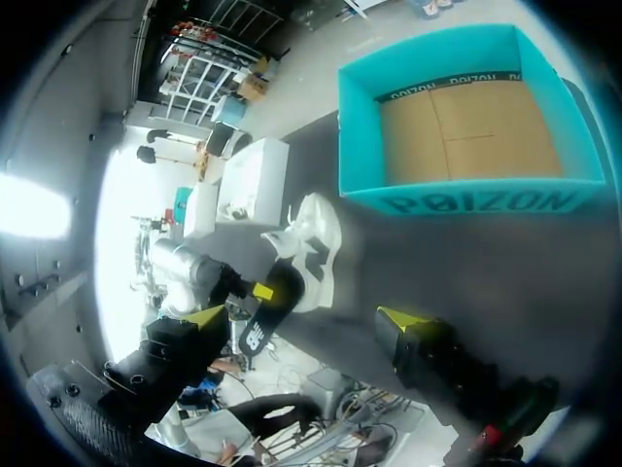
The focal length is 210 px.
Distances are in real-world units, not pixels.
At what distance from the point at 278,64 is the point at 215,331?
3.87 m

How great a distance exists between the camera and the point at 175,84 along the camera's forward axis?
249.3 cm

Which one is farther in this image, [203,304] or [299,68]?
[299,68]

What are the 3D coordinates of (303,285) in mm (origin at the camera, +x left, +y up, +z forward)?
(2, -109, 430)

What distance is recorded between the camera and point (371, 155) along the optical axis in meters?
0.36

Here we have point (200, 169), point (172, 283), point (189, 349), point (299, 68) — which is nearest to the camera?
point (189, 349)

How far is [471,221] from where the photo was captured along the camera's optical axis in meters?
0.26

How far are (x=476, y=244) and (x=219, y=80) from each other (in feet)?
13.90

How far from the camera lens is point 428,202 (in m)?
0.26

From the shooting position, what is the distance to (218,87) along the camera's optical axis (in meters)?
2.75

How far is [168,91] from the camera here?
2.49 m

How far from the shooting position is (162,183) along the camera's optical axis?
3.54 metres

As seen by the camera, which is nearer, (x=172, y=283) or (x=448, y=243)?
(x=448, y=243)

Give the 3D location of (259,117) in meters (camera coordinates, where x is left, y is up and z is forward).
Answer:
(0.699, 1.793, 2.720)

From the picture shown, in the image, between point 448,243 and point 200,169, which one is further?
point 200,169

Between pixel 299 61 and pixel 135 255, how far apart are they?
10.001ft

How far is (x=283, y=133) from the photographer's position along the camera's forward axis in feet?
7.06

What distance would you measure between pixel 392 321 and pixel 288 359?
2030 mm

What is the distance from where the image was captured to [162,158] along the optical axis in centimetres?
349.3

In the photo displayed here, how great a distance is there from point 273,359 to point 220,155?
83.78 inches

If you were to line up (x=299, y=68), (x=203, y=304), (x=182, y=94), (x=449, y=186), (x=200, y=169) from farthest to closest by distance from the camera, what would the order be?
1. (x=200, y=169)
2. (x=182, y=94)
3. (x=299, y=68)
4. (x=203, y=304)
5. (x=449, y=186)

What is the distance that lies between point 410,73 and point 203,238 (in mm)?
1506

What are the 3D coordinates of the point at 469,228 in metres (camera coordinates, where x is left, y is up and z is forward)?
(-0.281, 0.011, 0.266)
